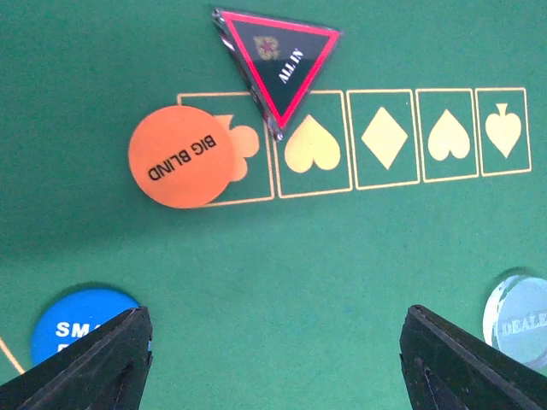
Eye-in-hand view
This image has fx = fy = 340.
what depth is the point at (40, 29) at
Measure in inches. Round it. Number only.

6

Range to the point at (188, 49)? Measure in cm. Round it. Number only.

16

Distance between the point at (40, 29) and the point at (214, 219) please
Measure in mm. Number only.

113

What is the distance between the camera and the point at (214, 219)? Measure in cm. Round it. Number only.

17

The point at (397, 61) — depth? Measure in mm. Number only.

194

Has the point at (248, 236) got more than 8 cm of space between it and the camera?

Yep.

